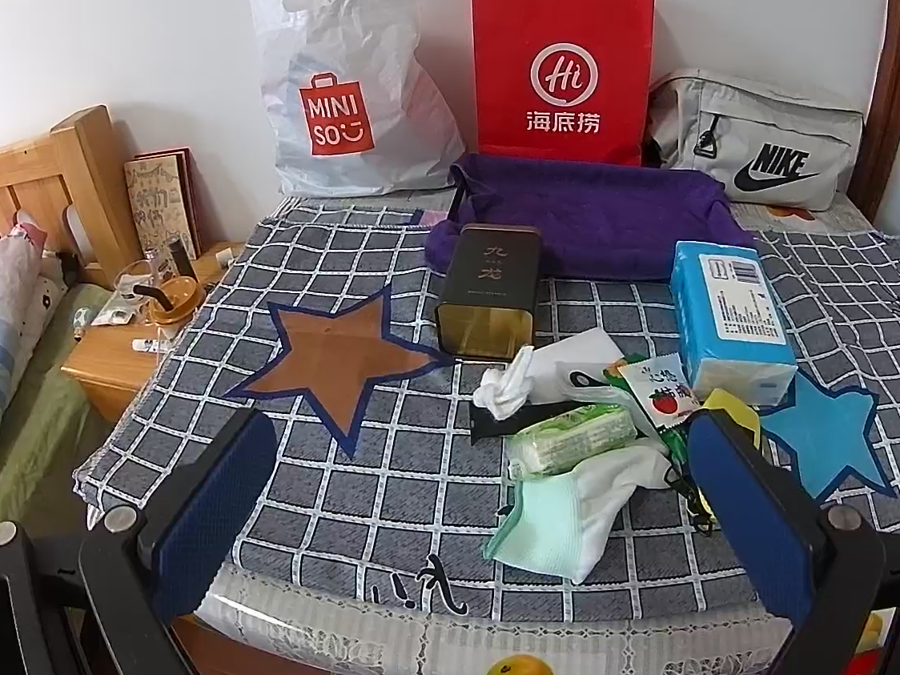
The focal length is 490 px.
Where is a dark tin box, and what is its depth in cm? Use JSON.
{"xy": [492, 290], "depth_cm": 40.0}
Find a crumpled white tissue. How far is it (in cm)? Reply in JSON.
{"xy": [512, 386], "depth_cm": 33.3}
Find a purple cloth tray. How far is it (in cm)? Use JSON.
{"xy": [588, 214], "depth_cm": 60.0}
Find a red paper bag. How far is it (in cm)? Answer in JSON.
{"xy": [564, 70], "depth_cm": 58.1}
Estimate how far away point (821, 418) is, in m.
0.342
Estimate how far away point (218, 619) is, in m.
0.233
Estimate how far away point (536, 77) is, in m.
0.592
